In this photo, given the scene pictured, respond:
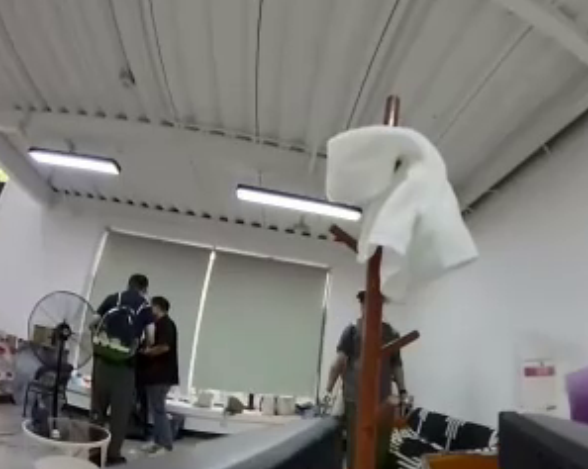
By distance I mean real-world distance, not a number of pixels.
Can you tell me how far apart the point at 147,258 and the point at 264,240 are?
1.698 m

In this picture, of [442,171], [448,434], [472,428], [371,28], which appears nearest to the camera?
[442,171]

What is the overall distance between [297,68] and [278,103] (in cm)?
39.0

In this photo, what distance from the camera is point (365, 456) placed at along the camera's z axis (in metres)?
0.381

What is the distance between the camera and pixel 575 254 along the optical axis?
4.082ft

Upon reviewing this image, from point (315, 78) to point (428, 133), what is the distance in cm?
95.9

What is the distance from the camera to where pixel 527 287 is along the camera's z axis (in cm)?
162.0

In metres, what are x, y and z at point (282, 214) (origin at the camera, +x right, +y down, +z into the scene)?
(-0.158, -0.258, 4.099)

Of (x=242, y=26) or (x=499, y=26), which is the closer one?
(x=499, y=26)

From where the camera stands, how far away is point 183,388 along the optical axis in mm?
3904

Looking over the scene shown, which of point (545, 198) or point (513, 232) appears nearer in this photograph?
point (545, 198)

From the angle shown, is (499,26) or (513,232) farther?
(513,232)

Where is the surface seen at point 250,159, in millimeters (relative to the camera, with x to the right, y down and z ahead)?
(-397, -658, 2790)

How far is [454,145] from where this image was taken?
220.5 centimetres

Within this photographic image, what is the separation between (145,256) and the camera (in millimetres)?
4512

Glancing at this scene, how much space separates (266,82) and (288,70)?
20.7 cm

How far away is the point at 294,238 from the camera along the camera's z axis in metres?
4.591

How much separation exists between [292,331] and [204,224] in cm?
196.9

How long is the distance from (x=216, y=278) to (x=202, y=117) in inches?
93.66

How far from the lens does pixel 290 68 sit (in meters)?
2.014

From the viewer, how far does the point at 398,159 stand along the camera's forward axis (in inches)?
18.55

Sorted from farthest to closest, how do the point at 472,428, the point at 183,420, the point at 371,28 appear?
the point at 183,420
the point at 472,428
the point at 371,28

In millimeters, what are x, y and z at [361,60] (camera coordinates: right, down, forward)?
(351, -1128, 1804)
